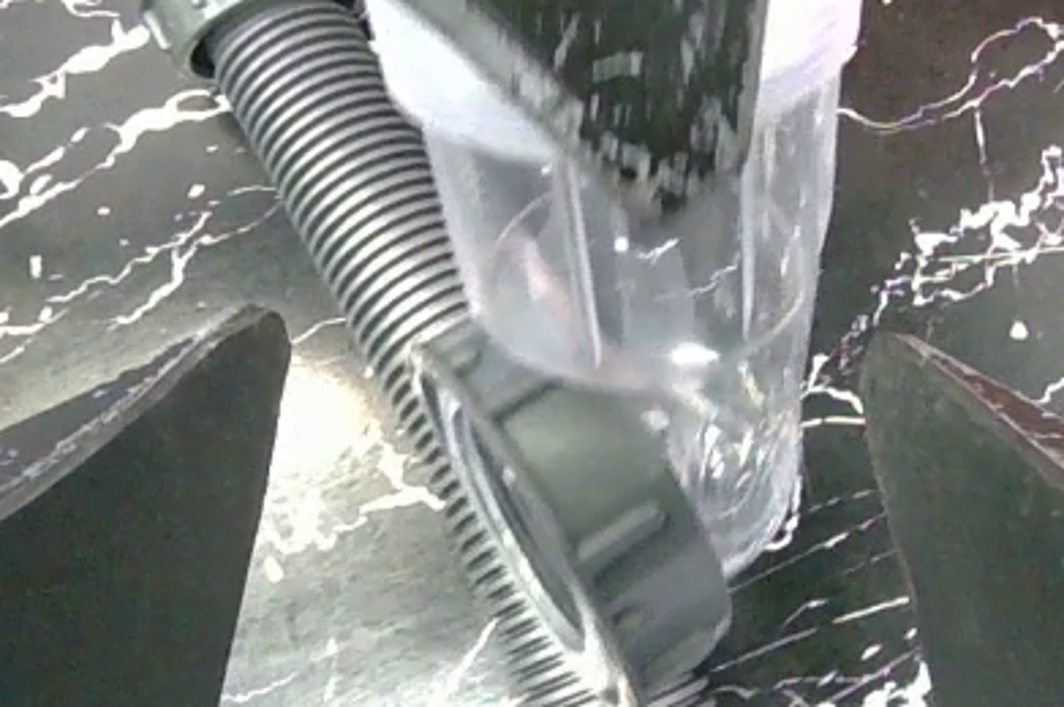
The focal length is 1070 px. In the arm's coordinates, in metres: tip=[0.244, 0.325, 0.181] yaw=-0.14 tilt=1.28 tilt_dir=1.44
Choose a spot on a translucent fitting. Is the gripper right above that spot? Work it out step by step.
Translucent fitting: pixel (681, 311)
Where the gripper would land: (561, 354)
Offset right in the image ≈ 0.015 m
Offset up in the image ≈ -0.001 m
Image right, in the arm's axes = (cos(yaw), sin(yaw)) = (cos(-0.14), sin(-0.14)) = (0.990, -0.140)
Image up, in the arm's axes = (-sin(yaw), cos(yaw)) = (0.140, 0.990)
Move = offset right × image right + offset up × image up = 0.015 × (0.990, -0.140) + (-0.001) × (0.140, 0.990) = (0.015, -0.003) m
Target = tip + move = (0.244, 0.325) + (0.015, -0.003) = (0.259, 0.322) m
Distance to move = √(0.015² + (-0.003)²) = 0.015 m
Lined up (within 0.02 m)? 0.015 < 0.02, so yes
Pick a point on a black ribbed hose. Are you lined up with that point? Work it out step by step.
Black ribbed hose: pixel (300, 74)
Where the gripper would land: (561, 354)
Offset right in the image ≈ -0.080 m
Offset up in the image ≈ 0.116 m
Image right, in the arm's axes = (cos(yaw), sin(yaw)) = (cos(-0.14), sin(-0.14)) = (0.990, -0.140)
Image up, in the arm's axes = (-sin(yaw), cos(yaw)) = (0.140, 0.990)
Move = offset right × image right + offset up × image up = -0.080 × (0.990, -0.140) + 0.116 × (0.140, 0.990) = (-0.063, 0.126) m
Target = tip + move = (0.244, 0.325) + (-0.063, 0.126) = (0.181, 0.451) m
Distance to move = √((-0.063)² + 0.126²) = 0.141 m
Lined up (within 0.02 m)? 0.141 ≥ 0.02, so no
